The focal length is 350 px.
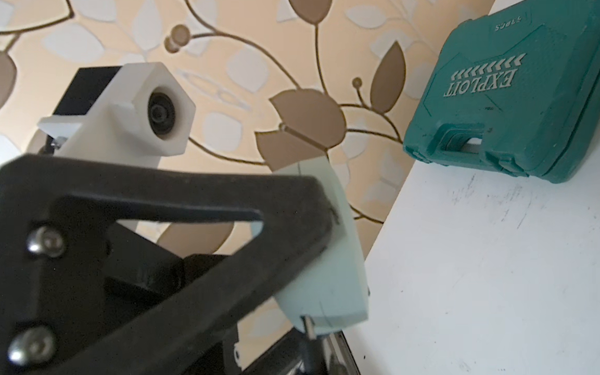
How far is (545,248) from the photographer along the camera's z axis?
0.31 metres

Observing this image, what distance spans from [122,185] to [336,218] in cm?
5.3

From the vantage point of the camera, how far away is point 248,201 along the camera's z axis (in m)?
0.08

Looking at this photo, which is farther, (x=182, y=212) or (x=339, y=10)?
(x=339, y=10)

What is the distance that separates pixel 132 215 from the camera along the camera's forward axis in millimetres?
92

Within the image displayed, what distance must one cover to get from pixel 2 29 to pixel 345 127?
1.621ft

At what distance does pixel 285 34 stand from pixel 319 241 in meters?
0.52

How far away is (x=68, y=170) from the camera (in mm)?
86

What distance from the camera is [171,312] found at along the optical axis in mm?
73

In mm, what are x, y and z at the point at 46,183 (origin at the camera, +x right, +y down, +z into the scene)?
(-59, -1, 83)

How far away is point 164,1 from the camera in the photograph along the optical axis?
19.85 inches

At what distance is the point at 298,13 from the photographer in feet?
1.77

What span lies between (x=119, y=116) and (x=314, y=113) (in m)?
0.45

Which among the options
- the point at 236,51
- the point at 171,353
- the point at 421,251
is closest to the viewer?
the point at 171,353

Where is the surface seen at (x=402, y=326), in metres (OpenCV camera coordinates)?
(0.133, 0.167, 0.444)

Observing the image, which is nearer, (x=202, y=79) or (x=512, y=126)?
(x=512, y=126)

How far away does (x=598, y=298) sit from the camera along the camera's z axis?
0.25 meters
